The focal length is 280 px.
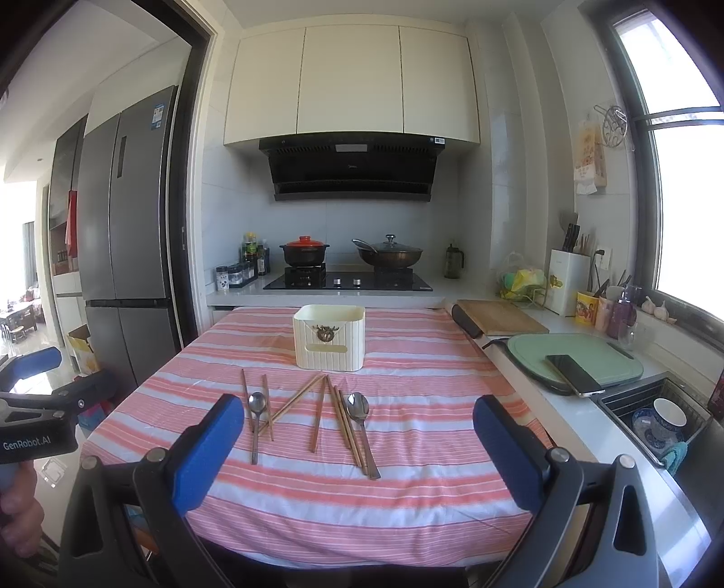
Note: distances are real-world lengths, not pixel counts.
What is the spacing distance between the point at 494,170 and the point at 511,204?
0.552 feet

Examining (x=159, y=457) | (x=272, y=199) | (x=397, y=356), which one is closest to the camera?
(x=159, y=457)

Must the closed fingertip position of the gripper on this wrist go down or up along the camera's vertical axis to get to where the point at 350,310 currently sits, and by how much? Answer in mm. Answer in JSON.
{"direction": "up", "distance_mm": 41}

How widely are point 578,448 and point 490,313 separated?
0.58m

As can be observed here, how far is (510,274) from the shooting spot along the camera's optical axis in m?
1.01

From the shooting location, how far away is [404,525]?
0.27 m

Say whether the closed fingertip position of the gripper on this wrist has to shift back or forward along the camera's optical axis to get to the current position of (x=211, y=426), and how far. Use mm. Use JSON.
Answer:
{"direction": "back", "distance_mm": 43}

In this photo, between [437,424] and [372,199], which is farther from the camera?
[372,199]

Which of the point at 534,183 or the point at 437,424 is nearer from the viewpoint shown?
the point at 437,424

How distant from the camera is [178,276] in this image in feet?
3.31

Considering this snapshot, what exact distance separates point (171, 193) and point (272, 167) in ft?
1.91

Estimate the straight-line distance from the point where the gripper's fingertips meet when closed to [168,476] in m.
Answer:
0.09

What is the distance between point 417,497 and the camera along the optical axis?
0.996ft

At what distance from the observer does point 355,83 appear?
0.99 m

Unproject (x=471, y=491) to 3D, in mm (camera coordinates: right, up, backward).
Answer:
(157, -247, -303)

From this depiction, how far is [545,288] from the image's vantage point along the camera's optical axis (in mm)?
932

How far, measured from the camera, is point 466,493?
0.30m

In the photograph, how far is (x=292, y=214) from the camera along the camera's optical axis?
1.55m

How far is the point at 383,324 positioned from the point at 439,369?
0.33 m

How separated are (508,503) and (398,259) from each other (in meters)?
1.10

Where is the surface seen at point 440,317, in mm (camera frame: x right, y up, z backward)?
(313, -17, -1017)

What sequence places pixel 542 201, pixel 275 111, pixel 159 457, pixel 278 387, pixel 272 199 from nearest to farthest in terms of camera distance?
pixel 159 457, pixel 278 387, pixel 542 201, pixel 275 111, pixel 272 199

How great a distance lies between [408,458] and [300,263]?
1.11 metres

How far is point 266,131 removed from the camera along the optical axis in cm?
107.1

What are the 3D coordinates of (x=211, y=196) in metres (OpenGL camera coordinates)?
(-0.666, 0.535, -1.070)

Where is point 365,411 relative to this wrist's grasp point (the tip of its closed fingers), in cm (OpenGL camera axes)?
(1.4, -14.5, -35.9)

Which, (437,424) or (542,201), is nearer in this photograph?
(437,424)
